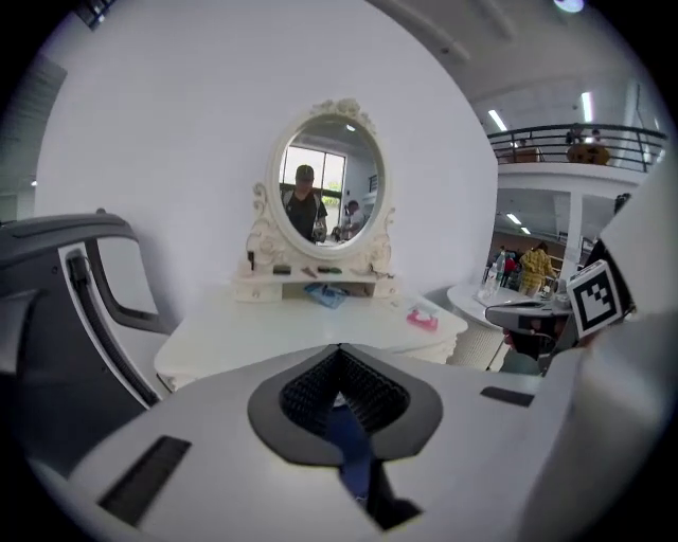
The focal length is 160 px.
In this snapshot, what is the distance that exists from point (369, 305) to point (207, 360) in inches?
21.48

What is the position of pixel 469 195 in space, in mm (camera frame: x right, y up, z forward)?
(992, 556, 938)

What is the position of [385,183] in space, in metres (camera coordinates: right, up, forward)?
(0.217, 0.396, 0.673)

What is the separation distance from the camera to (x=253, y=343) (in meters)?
0.346

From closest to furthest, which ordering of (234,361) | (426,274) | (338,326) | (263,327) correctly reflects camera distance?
1. (234,361)
2. (263,327)
3. (338,326)
4. (426,274)

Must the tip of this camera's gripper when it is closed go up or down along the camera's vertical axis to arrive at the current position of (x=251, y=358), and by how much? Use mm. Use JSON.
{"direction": "down", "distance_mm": 147}

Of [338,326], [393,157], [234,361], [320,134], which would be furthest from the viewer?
[393,157]

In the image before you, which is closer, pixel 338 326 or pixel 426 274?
pixel 338 326

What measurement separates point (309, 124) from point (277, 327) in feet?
2.471

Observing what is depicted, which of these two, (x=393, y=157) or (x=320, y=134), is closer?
(x=320, y=134)

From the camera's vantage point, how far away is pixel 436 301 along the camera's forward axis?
103.9cm

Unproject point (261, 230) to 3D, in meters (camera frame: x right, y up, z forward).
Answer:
(-0.291, 0.146, 0.559)

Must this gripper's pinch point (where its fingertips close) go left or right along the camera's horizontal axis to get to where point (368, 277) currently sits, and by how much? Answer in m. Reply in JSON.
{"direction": "right", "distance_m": 0.121}

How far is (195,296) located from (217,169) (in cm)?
49.9

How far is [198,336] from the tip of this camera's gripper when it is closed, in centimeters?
43.7

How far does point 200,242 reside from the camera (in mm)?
482

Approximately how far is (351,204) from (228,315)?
0.635 m

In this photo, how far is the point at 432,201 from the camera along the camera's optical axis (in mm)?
805

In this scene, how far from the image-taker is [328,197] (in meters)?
0.636

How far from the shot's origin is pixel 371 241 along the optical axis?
2.439ft

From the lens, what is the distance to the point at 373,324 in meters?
0.498

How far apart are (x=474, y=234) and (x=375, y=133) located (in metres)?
1.115

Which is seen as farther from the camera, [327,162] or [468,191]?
[468,191]

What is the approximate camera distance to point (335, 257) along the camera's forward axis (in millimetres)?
687

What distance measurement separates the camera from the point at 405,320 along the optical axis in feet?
1.755

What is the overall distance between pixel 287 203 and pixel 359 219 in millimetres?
321

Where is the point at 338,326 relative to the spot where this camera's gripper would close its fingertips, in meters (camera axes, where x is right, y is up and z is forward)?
(-0.007, -0.123, 0.359)
